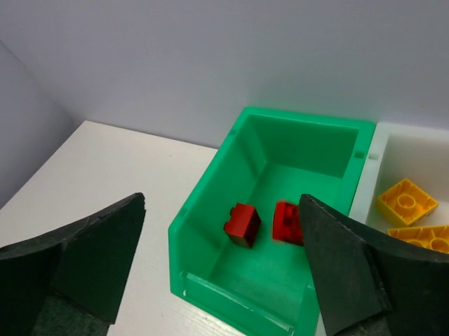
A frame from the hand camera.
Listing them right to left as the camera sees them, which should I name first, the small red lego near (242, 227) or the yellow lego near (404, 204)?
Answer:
the yellow lego
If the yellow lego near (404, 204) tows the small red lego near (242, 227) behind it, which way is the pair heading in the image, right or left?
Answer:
right
